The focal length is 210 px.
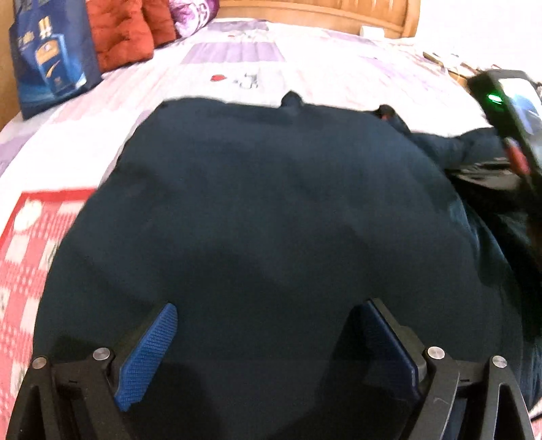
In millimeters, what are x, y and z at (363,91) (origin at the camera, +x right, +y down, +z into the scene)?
(210, -305, 419)

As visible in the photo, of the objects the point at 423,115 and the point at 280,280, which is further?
the point at 423,115

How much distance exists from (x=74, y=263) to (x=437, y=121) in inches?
26.27

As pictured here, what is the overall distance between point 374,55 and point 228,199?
3.072 ft

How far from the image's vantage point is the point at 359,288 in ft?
0.420

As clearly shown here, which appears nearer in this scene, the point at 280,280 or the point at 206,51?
the point at 280,280

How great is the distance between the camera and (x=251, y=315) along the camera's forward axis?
0.116 metres

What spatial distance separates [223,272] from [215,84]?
1.322 ft

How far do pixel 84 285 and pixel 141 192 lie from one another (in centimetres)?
8.0

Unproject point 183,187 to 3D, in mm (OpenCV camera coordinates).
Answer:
(-62, -30, 157)

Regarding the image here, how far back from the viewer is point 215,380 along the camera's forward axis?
0.096m

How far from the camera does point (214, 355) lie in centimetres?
10.5

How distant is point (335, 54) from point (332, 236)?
0.733 metres

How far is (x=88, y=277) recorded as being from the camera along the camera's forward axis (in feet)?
0.378

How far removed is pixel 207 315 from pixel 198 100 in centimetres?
22.2

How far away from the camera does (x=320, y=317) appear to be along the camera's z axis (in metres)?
0.121

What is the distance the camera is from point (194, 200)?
151 millimetres

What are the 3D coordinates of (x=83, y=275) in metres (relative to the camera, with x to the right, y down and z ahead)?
(-0.124, 0.032, 0.115)

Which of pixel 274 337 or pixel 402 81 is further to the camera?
pixel 402 81

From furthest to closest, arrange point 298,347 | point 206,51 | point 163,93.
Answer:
point 206,51
point 163,93
point 298,347

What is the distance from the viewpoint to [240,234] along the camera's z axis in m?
0.139

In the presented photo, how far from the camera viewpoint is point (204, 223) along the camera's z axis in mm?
142

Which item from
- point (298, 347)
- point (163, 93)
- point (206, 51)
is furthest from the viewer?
point (206, 51)
